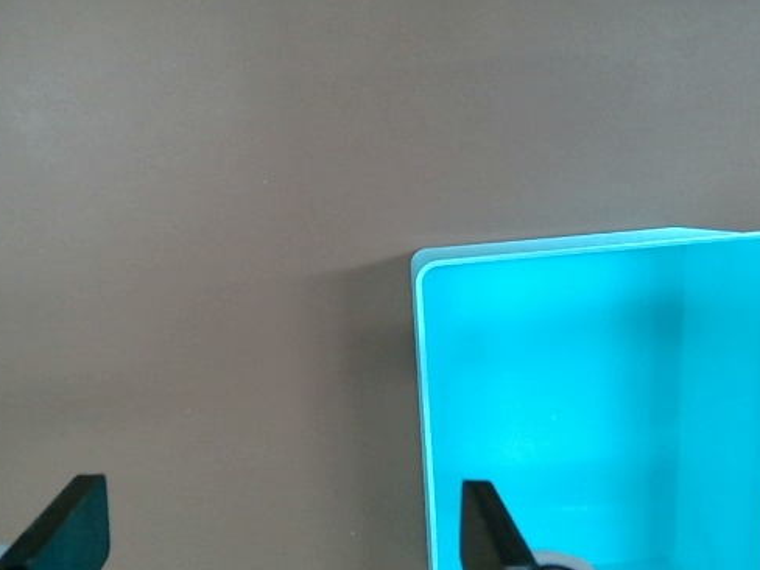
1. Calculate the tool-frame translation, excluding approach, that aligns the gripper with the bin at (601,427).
right: 248 mm / down: 113 mm
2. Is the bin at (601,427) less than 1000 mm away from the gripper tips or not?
yep
